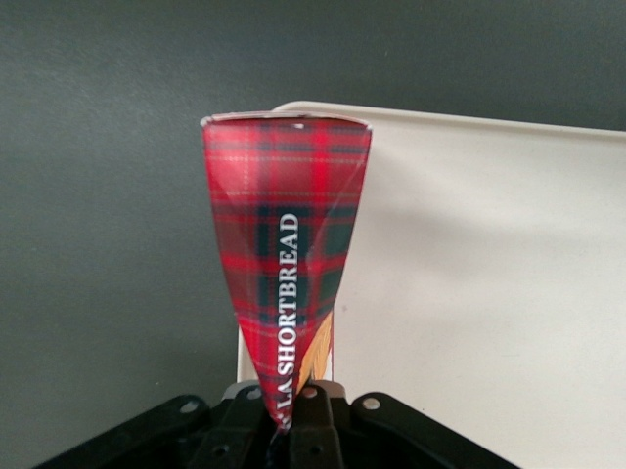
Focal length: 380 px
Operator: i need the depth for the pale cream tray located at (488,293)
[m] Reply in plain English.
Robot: Depth: 0.263 m.
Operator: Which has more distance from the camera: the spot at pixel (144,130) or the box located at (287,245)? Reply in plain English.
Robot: The spot at pixel (144,130), by depth.
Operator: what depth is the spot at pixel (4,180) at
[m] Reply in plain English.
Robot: Close to 0.227 m.
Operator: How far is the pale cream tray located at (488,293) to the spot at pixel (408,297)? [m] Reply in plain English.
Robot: It's about 0.057 m.
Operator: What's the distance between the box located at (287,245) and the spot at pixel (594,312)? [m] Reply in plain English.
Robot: approx 0.281 m
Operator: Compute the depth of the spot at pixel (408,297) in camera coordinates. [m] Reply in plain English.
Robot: It's about 0.258 m away.
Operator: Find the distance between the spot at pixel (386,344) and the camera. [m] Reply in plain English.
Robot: Close to 0.264 m.
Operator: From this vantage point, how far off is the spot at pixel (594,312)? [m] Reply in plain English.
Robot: I'd say 0.272 m.
